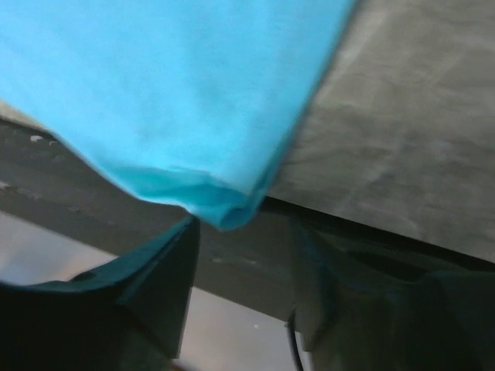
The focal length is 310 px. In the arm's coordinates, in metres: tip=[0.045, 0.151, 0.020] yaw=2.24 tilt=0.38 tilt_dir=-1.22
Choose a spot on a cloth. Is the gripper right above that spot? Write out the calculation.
Cloth: at (179, 97)
Going straight down, the gripper lands at: (250, 208)
Gap right in the picture ≈ -0.033 m
Gap up in the picture ≈ 0.054 m
Picture right, in the arm's axes = (cos(yaw), sin(yaw)) = (cos(2.24), sin(2.24)) = (-0.620, 0.784)
Picture up, in the arm's axes = (-sin(yaw), cos(yaw)) = (-0.784, -0.620)
Move = gap right × picture right + gap up × picture up = -0.033 × (-0.620, 0.784) + 0.054 × (-0.784, -0.620) = (-0.022, -0.059) m
Target = tip + move = (0.045, 0.151) + (-0.022, -0.059) = (0.023, 0.092) m
Distance to move = √((-0.022)² + (-0.059)²) = 0.063 m
Lined up (within 0.02 m)? 0.063 ≥ 0.02, so no
